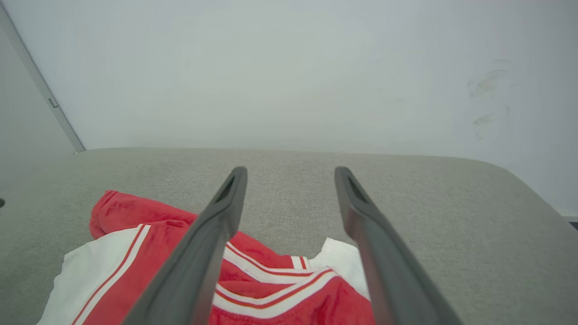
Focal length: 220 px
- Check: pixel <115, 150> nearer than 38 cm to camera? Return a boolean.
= False
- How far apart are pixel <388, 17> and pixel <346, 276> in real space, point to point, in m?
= 0.534
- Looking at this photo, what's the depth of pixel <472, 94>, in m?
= 0.524
